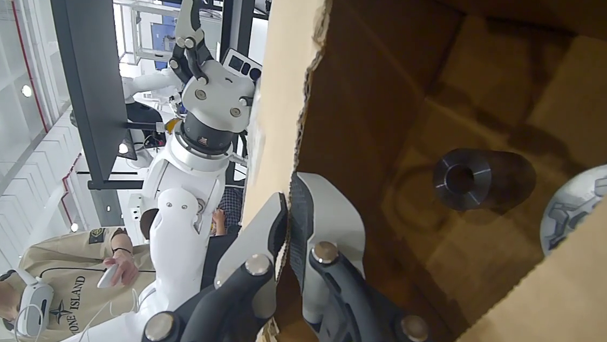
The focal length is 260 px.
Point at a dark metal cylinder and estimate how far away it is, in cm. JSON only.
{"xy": [483, 180], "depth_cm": 14.6}
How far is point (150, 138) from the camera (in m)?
1.393
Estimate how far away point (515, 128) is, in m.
0.171
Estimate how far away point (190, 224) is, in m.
0.355
